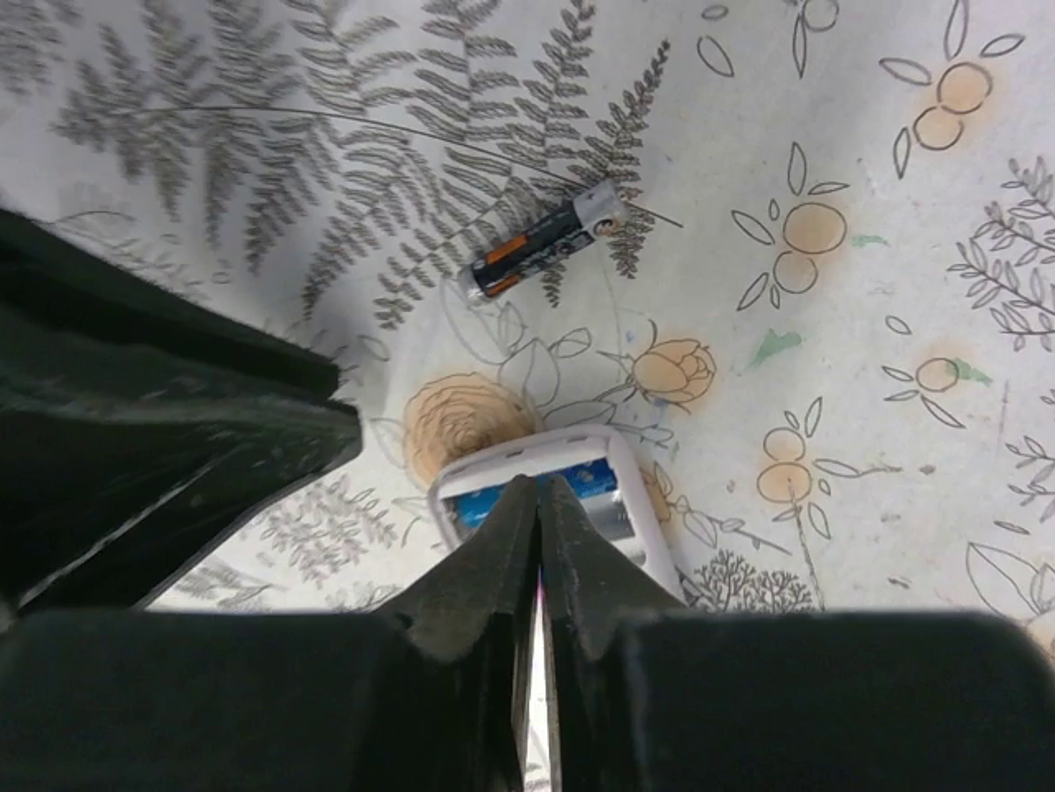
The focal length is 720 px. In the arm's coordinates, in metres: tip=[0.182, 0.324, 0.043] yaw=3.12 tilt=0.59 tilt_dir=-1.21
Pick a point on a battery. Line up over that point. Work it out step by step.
Battery: pixel (590, 215)
Spot straight below the gripper: (565, 446)
Error right in the image ≈ 0.005 m
Error up in the image ≈ 0.054 m
Image right, in the arm's axes = (cos(yaw), sin(yaw)) = (cos(3.12), sin(3.12)) = (-1.000, 0.022)
Image up, in the arm's axes = (-sin(yaw), cos(yaw)) = (-0.022, -1.000)
Move = error right × image right + error up × image up = 0.005 × (-1.000, 0.022) + 0.054 × (-0.022, -1.000) = (-0.006, -0.054) m
New position = tip + move = (0.182, 0.324) + (-0.006, -0.054) = (0.176, 0.270) m
Length of the move = √((-0.006)² + (-0.054)²) = 0.054 m
Already lined up (within 0.02 m)? 0.054 ≥ 0.02, so no
